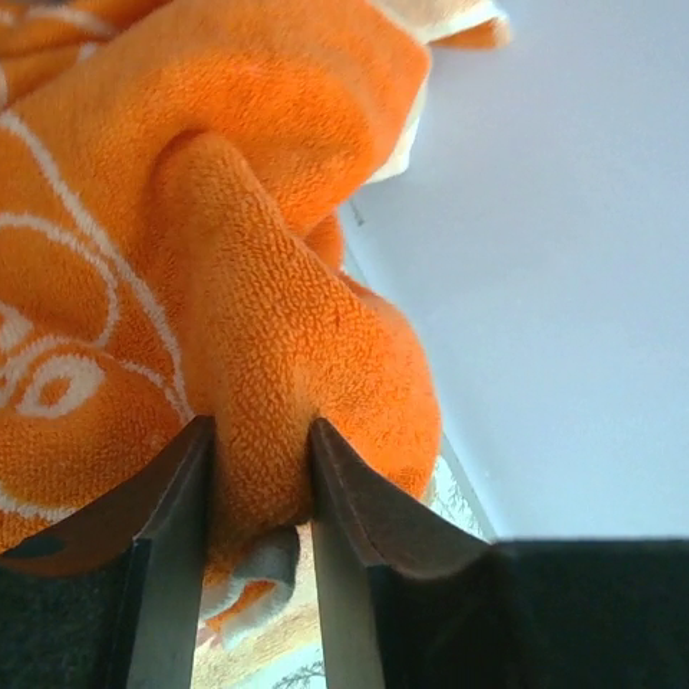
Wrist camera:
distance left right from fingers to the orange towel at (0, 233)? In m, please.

Measured sideways from the fingers, the position of the orange towel at (0, 233) is 0.075 m to the left.

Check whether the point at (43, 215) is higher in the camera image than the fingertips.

Yes.

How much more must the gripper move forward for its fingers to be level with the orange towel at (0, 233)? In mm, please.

Ignoring sideways offset, the orange towel at (0, 233) is ahead of the fingertips along the tool axis by 57 mm.

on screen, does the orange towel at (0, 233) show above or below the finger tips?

In the picture, the orange towel at (0, 233) is above the finger tips.

